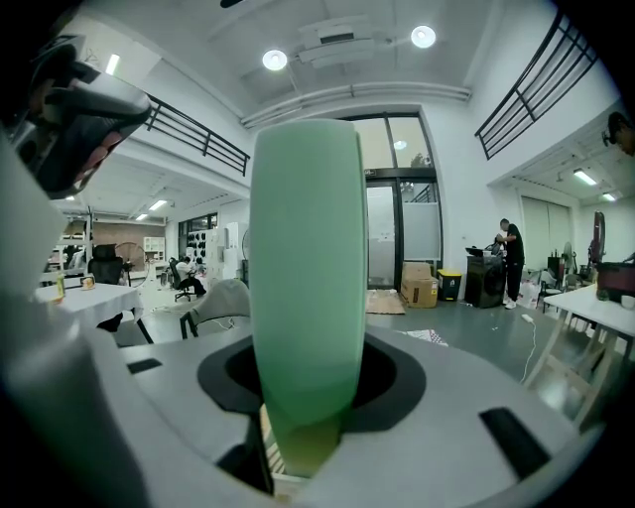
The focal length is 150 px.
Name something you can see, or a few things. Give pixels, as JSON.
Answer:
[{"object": "folder", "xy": [307, 268]}]

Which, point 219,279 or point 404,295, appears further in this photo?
point 219,279

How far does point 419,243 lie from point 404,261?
48.9 centimetres

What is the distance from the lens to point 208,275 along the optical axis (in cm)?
347.5

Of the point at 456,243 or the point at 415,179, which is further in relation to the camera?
the point at 415,179

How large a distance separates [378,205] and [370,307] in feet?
6.575

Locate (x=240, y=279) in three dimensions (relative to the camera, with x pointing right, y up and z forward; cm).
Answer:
(-174.0, -66.7, 316.1)

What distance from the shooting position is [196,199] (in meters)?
3.682

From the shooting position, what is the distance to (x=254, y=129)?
349.8 centimetres

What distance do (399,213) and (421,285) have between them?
4.952 ft

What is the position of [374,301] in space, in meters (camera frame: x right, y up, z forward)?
(1.012, -0.901, 2.464)

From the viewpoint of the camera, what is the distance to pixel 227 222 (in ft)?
12.587

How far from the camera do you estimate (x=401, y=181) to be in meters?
2.769

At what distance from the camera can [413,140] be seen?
2.638m

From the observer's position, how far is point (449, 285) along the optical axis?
6.671ft

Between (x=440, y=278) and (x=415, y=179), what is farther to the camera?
(x=415, y=179)

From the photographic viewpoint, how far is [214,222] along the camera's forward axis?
13.966ft

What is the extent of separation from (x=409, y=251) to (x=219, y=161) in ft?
14.962
